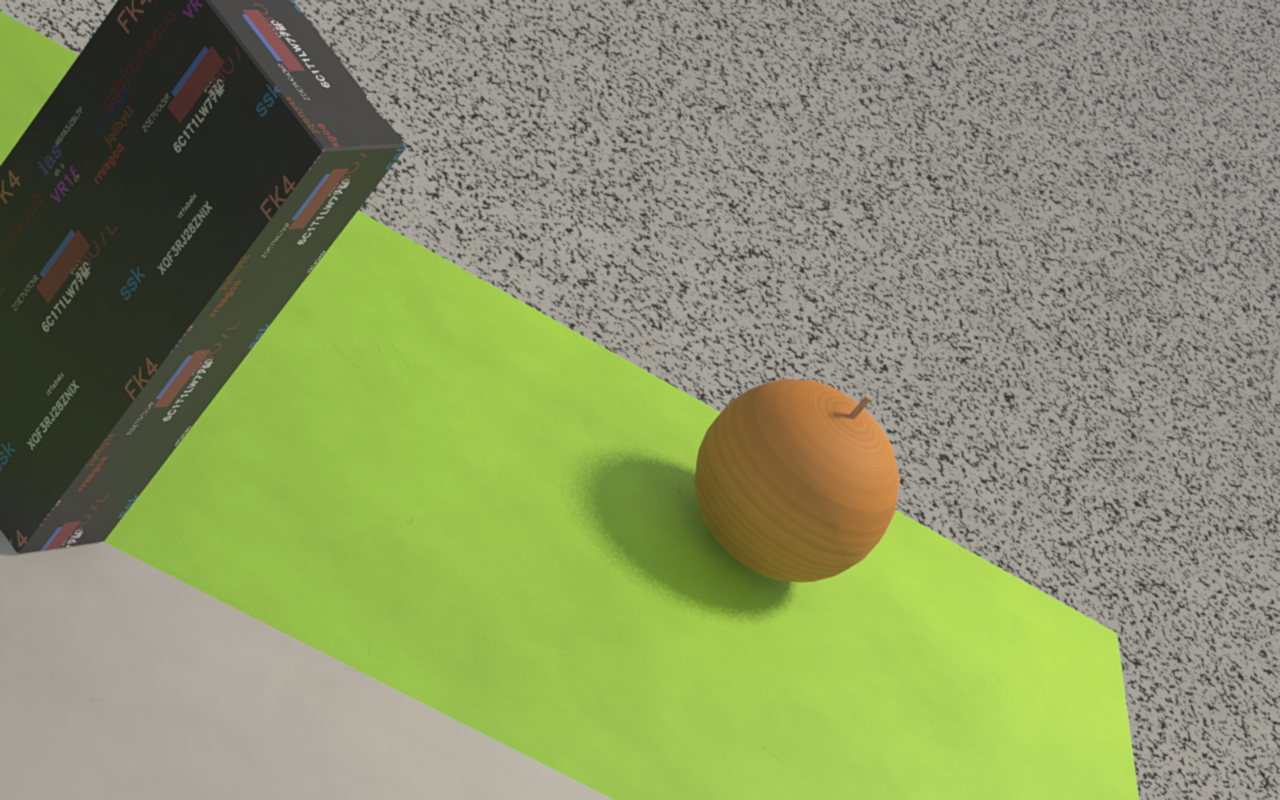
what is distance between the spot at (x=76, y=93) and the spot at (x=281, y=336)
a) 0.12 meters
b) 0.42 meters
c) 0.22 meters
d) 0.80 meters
c
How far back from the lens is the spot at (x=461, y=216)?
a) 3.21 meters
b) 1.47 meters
a
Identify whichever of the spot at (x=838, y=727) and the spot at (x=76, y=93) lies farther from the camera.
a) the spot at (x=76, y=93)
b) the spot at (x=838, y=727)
b
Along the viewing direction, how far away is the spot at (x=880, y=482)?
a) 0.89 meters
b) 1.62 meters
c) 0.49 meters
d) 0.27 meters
b
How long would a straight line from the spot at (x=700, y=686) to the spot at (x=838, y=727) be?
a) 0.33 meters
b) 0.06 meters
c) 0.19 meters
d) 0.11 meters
b
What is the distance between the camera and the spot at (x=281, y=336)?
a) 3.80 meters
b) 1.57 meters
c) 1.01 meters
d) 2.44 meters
b
